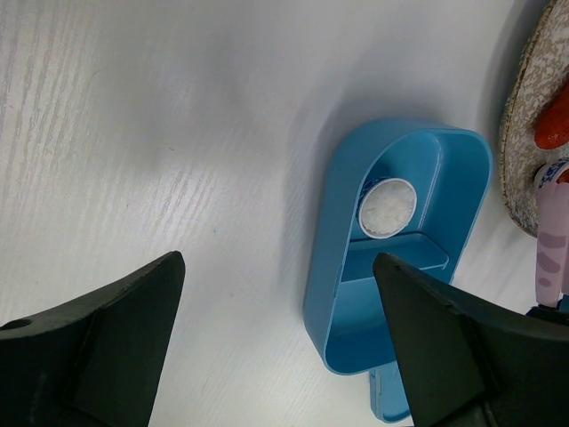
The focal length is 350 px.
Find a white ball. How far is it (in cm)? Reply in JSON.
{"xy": [385, 207], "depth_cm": 21.8}
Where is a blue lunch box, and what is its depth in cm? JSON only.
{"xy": [319, 268], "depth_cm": 23.5}
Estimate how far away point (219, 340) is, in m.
0.26
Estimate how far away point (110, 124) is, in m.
0.17
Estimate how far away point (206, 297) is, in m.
0.23
